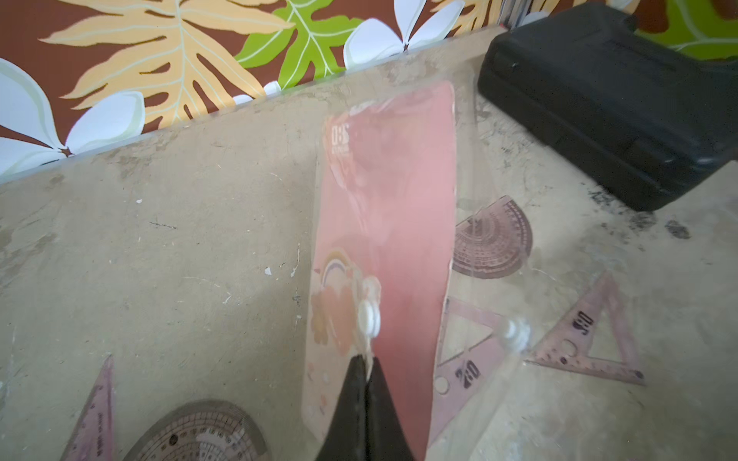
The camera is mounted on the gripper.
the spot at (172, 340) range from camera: 7.6 inches
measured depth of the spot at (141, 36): 11.2 inches
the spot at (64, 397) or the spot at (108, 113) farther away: the spot at (108, 113)
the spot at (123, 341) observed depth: 7.7 inches
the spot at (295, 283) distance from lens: 8.5 inches
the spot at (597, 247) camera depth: 9.0 inches
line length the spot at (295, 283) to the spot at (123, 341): 5.2 inches
